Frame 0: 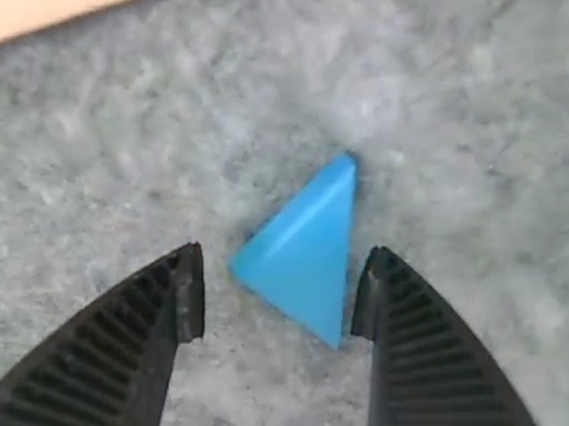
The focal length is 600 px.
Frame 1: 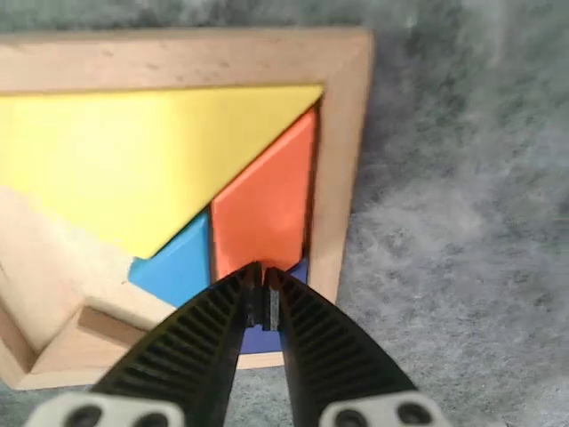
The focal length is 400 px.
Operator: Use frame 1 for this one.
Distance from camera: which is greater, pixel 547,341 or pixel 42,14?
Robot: That's pixel 547,341.
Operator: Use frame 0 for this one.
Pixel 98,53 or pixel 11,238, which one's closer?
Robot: Pixel 98,53, by the look of it.
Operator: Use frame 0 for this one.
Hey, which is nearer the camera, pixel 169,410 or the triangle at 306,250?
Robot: the triangle at 306,250
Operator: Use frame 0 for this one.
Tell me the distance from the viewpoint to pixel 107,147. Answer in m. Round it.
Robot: Close to 0.13 m.
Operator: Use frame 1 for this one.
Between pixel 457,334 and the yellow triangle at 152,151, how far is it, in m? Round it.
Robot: Approximately 0.15 m.
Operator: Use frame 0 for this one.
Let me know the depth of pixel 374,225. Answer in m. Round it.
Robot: Close to 0.14 m.
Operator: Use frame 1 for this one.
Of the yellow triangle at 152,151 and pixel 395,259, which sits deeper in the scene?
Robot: I'd go with pixel 395,259.
